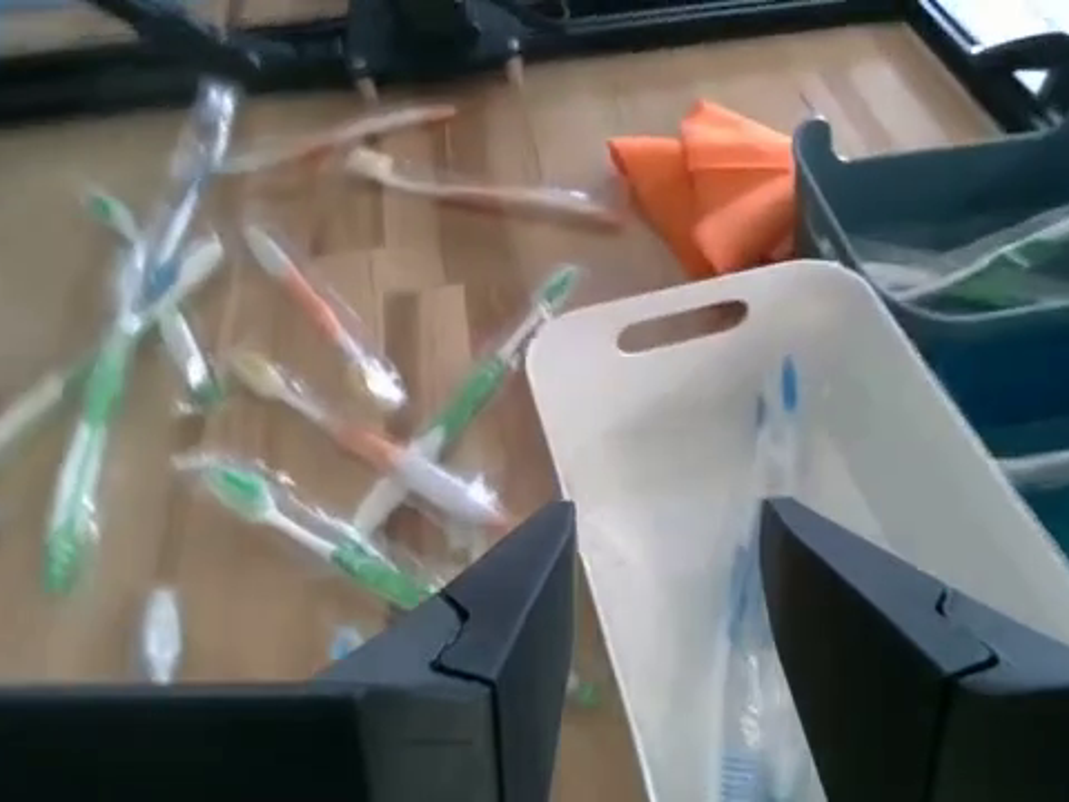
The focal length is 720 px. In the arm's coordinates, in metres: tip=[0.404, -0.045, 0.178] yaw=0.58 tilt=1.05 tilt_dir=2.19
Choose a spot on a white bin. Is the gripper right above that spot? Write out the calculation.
White bin: at (649, 422)
Where the gripper would land: (674, 781)
Error right in the image: about -0.005 m
Error up in the image: about 0.148 m
Image right, in the arm's axes = (cos(yaw), sin(yaw)) = (cos(0.58), sin(0.58)) = (0.836, 0.548)
Image up, in the arm's axes = (-sin(yaw), cos(yaw)) = (-0.548, 0.836)
Move = error right * image right + error up * image up = -0.005 * (0.836, 0.548) + 0.148 * (-0.548, 0.836) = (-0.085, 0.121) m
Target = tip + move = (0.404, -0.045) + (-0.085, 0.121) = (0.319, 0.076) m
Distance to move = sqrt((-0.085)^2 + 0.121^2) = 0.148 m
Lined up (within 0.02 m)? 0.148 >= 0.02, so no
